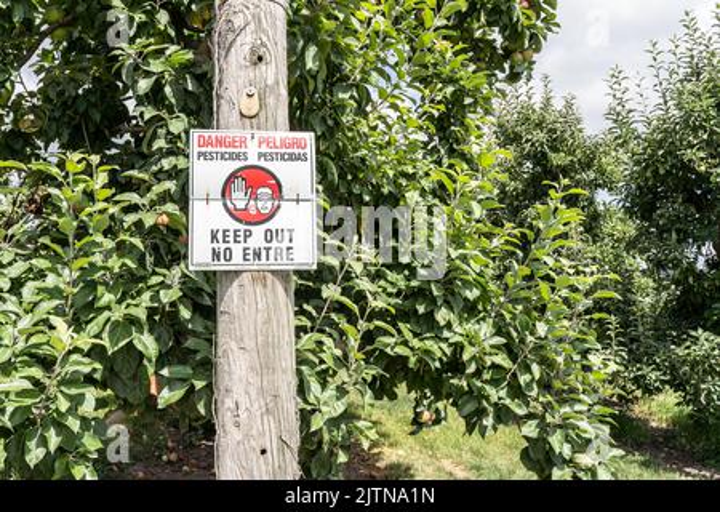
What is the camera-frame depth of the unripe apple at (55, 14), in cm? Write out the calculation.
Edge pixels: (44, 14), (65, 14)
Physical size across the view: about 11.8 cm
Apparent size = 65 - 44 = 21 px
Focal length: about 630 px
Depth = focal length * physical size / apparent size = 630 * 11.8 / 21 = 354.0 cm
